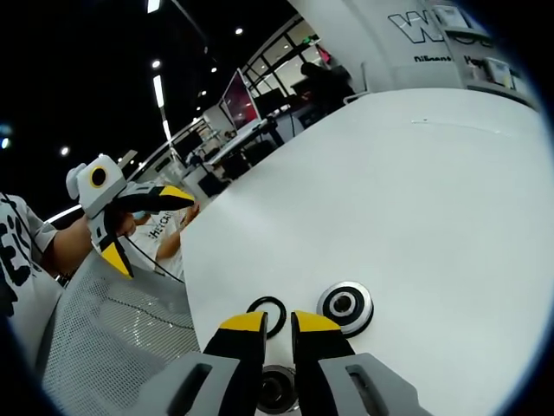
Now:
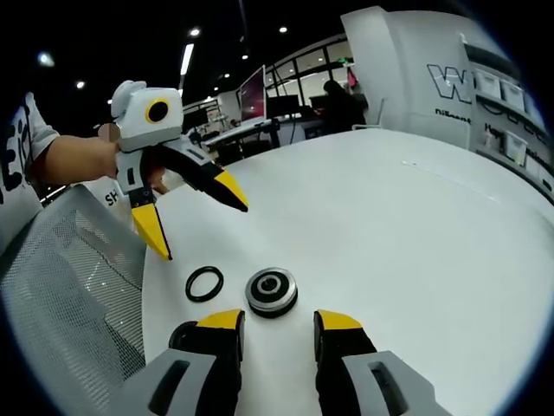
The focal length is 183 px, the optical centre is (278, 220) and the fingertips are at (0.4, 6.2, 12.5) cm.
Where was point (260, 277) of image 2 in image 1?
[331, 297]
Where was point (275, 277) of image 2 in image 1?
[348, 294]
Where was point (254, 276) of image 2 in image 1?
[322, 297]
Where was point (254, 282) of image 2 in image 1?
[325, 305]
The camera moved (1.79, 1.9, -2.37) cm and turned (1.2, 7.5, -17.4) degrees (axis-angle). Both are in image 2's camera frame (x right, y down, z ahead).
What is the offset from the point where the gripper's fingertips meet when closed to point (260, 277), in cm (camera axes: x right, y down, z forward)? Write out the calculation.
Match in image 1: (331, 297)
Lens distortion: too large to triangulate
Depth by eye: about 15.0 cm
Right of the camera: about -1.5 cm
Down from the camera: about 4.9 cm
From the fingertips = (right, down, depth) - fingertips = (-1.5, 4.9, 15.0) - (0.4, 6.2, 12.5) = (-1.9, -1.3, 2.5) cm
Between the fingers? no
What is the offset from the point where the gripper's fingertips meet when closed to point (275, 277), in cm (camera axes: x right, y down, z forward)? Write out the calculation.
Match in image 1: (348, 294)
Lens distortion: too large to triangulate
Depth by eye: about 14.5 cm
Right of the camera: about -0.3 cm
Down from the camera: about 4.7 cm
From the fingertips = (right, down, depth) - fingertips = (-0.3, 4.7, 14.5) - (0.4, 6.2, 12.5) = (-0.7, -1.5, 2.0) cm
Between the fingers? no
